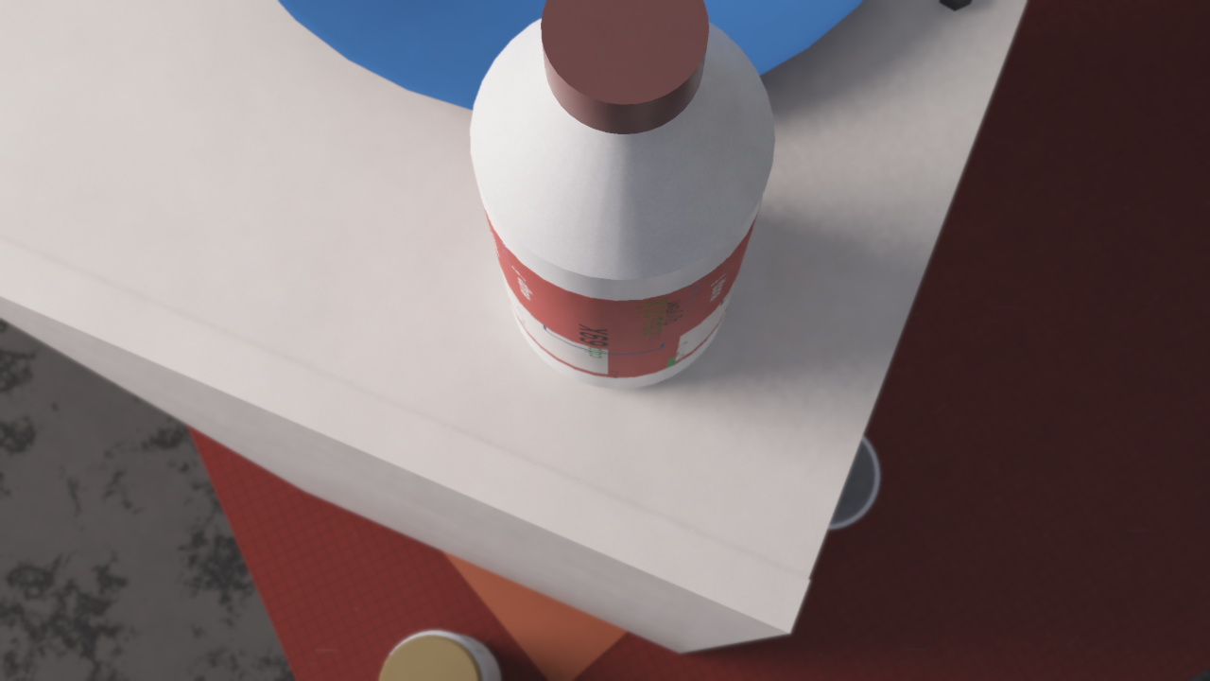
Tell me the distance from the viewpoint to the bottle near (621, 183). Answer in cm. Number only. 24.8
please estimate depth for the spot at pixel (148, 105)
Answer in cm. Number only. 39.3
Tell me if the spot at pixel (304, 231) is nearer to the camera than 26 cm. No
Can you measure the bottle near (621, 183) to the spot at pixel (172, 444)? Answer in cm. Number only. 157.2
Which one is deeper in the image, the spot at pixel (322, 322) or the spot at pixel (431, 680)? spot at pixel (431, 680)
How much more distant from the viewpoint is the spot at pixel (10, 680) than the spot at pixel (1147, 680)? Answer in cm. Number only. 71.2
